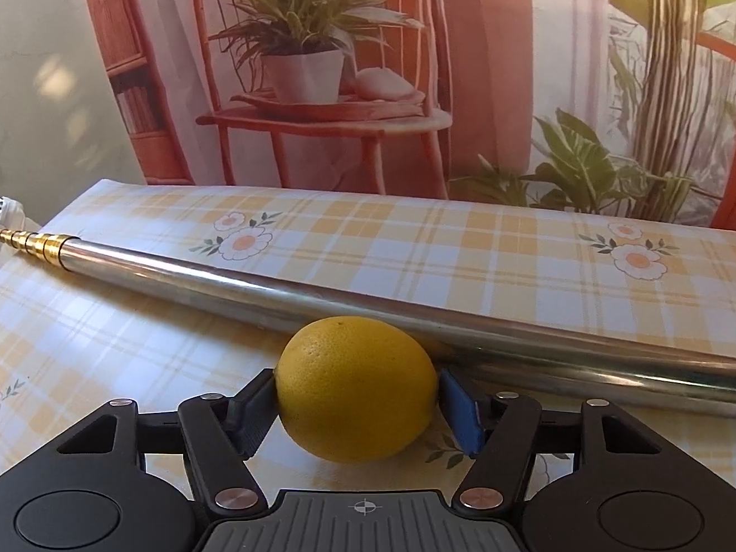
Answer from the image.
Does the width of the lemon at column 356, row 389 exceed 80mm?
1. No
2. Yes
1
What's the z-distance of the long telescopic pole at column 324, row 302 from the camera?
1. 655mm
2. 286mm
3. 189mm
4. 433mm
3
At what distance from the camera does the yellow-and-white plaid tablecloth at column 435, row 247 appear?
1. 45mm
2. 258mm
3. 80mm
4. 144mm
2
